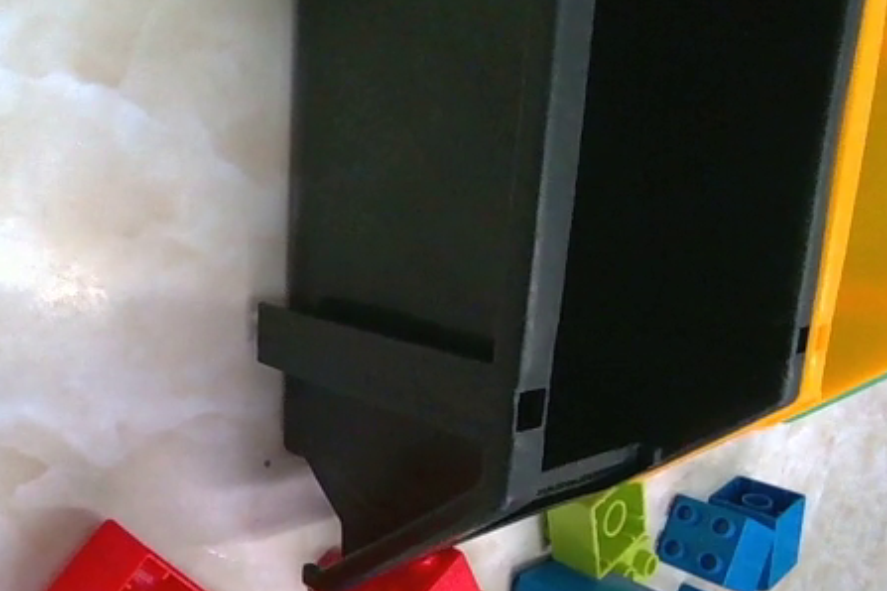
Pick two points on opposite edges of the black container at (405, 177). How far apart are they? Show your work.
Real span ≈ 12.8 cm
Edges: (292, 235), (822, 235)
Apparent span = 822 - 292 = 530 px
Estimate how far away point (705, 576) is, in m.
0.33
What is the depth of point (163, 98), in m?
0.16
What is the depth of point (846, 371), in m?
0.24
